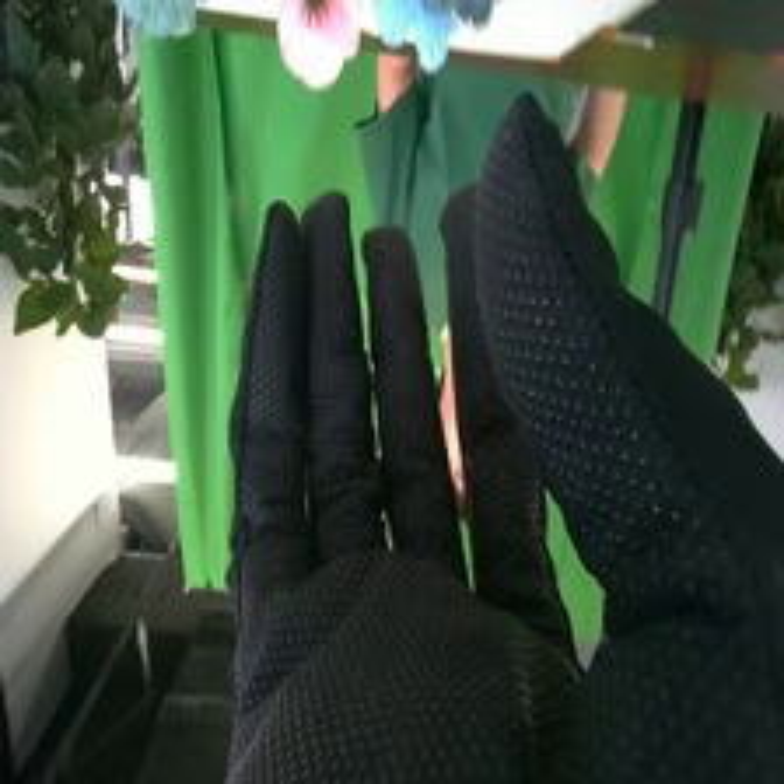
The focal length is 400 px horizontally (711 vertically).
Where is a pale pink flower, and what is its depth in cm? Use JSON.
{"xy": [320, 40], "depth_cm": 22.1}
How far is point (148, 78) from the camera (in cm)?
118.0
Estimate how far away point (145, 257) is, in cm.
355.0
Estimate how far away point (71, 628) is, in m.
3.022
